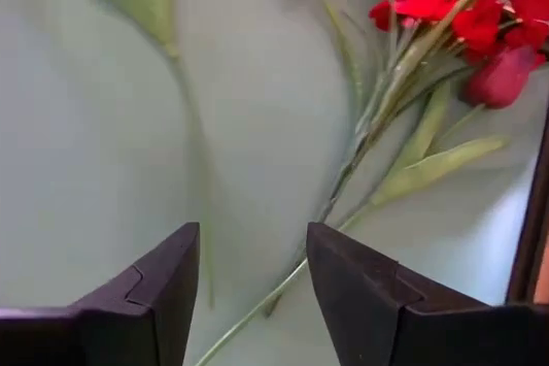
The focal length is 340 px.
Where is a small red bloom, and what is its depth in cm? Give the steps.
Location: (495, 86)
Opposite edges: (488, 63), (519, 93)
Span in the image = √((519 − 488)² + (93 − 63)²) = 43 px
True span ≈ 3.2 cm
Distance from the camera = focal length × true span / span in the image = 340 × 3.2 / 43 = 25.3 cm
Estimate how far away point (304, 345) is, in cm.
22.4
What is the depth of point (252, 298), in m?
0.227
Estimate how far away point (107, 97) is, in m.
0.240
